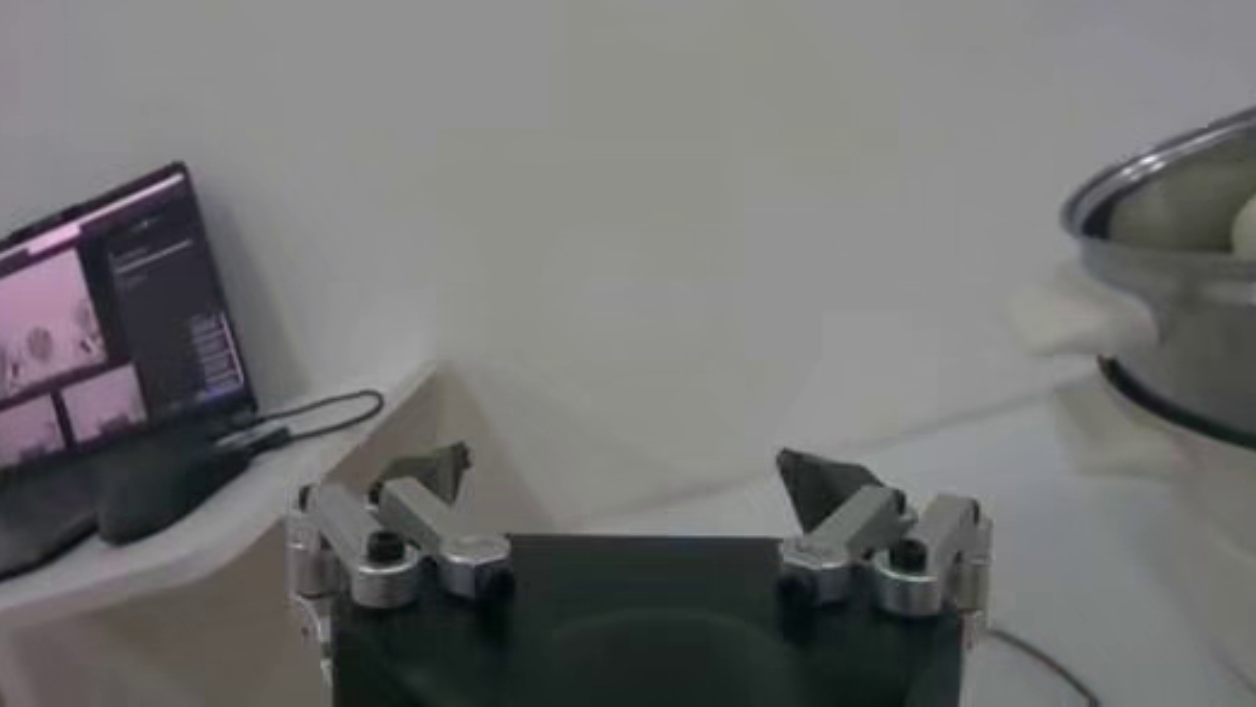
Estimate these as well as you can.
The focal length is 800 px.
(1) Please work out how wide the handle near (1076, 317) is.
Solution: about 5.7 cm
(2) Is it the handle near (1076, 317) or the laptop that's closer to the camera?
Solution: the handle
